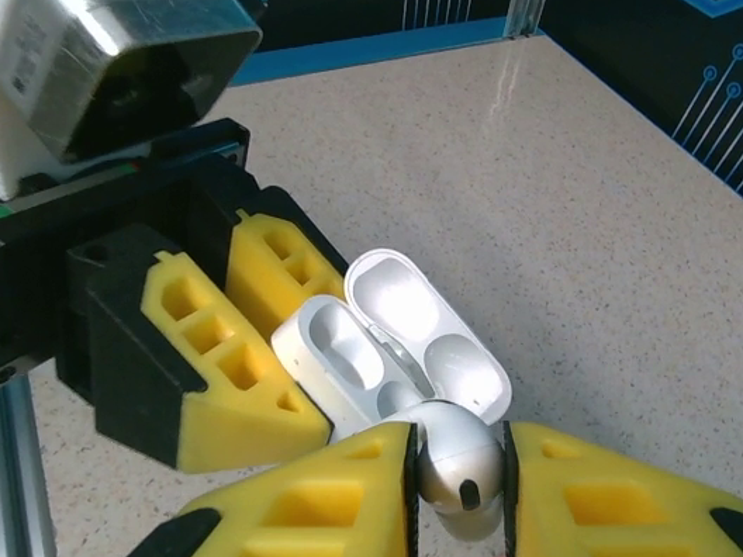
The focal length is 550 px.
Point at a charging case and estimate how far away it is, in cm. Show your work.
Pixel: (373, 353)
Opposite edges: (331, 419), (457, 315)
Size in pixels = √((457 − 331)² + (419 − 315)²) = 163 px
Real size ≈ 4.4 cm
Depth = focal length × real size / size in pixels = 550 × 4.4 / 163 = 14.8 cm
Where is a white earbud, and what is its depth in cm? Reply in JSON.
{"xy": [460, 457], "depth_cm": 8.2}
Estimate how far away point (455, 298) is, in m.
0.48
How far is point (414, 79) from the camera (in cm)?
70.3
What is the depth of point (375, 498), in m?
0.07
